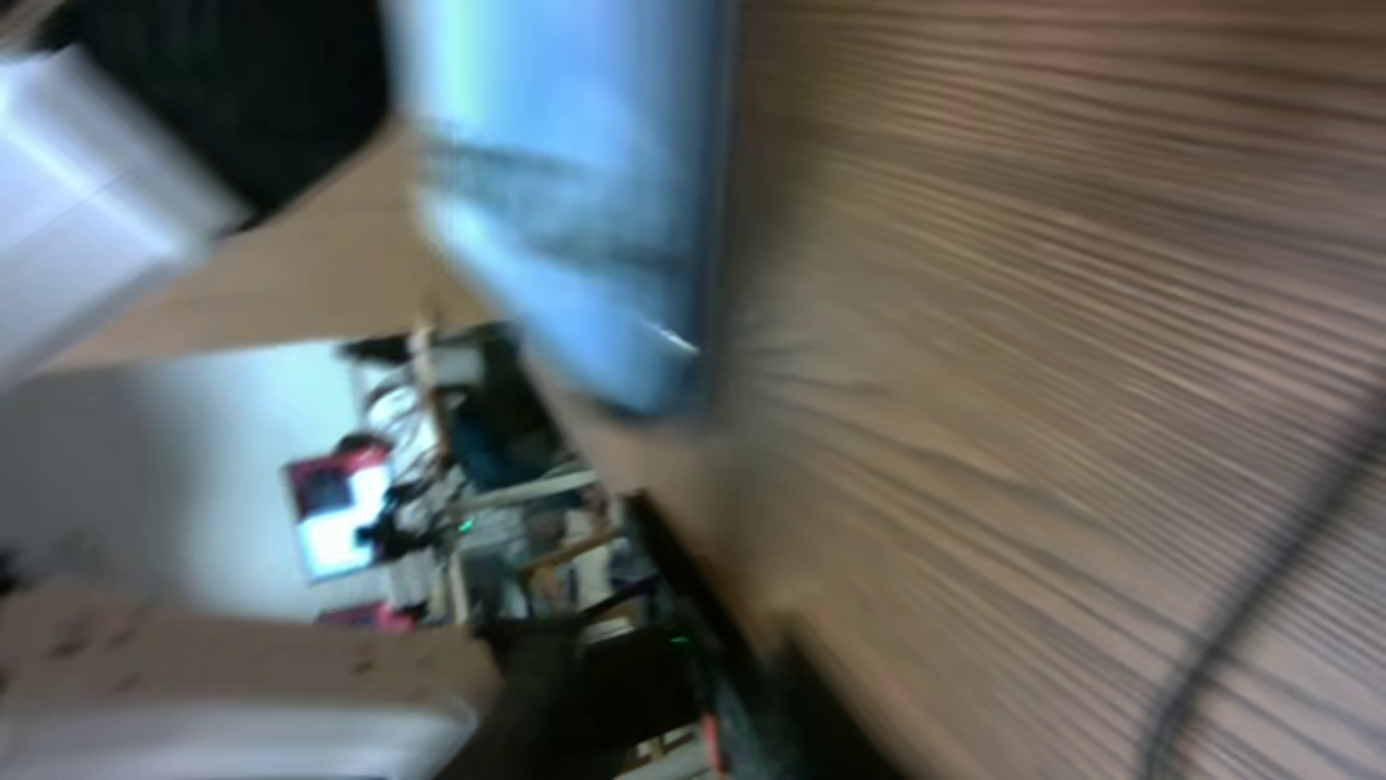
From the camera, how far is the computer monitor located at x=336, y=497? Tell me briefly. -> Roughly 113.3 in.
